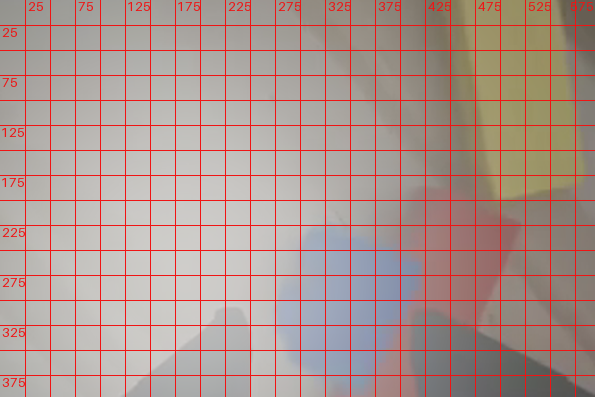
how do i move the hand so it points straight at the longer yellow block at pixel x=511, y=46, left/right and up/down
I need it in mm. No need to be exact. right 46 mm, up 49 mm
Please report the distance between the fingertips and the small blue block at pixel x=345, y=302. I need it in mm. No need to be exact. 32 mm
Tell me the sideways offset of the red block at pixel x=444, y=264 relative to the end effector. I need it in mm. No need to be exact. right 31 mm
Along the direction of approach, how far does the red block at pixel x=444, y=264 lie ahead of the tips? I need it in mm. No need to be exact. 41 mm
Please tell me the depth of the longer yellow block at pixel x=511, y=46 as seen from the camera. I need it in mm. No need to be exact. 143 mm
